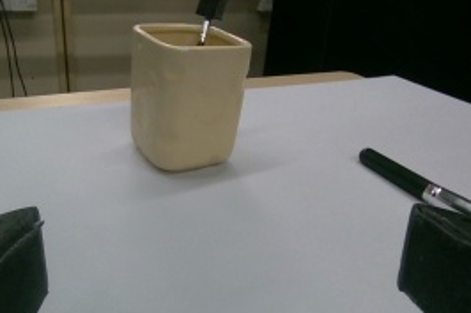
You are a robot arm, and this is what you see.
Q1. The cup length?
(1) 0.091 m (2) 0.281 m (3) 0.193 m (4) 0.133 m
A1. 4

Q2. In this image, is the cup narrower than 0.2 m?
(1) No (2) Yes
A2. 2

